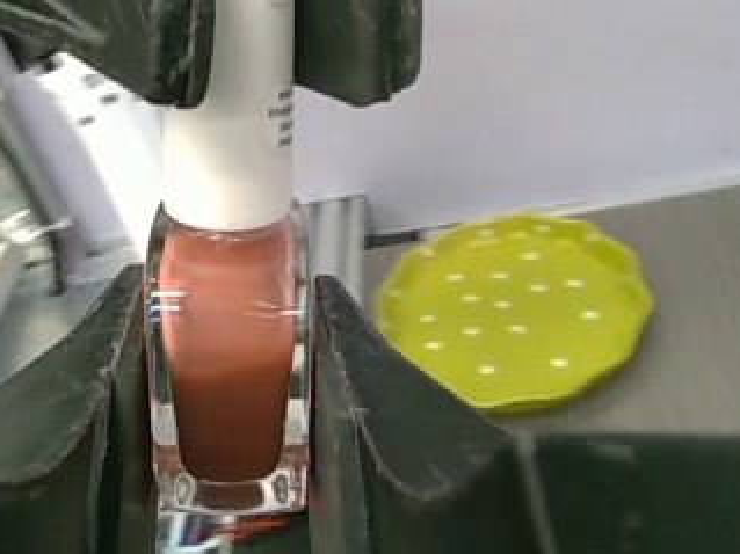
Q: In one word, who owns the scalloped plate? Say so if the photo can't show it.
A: Unknown
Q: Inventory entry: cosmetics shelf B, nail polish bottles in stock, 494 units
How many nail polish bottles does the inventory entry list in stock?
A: The entry lists 494 units in stock.
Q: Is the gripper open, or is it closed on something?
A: Closed on a small bottle
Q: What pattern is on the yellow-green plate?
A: It has small white dots scattered over it.
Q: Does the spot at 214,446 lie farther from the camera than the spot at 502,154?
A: No.
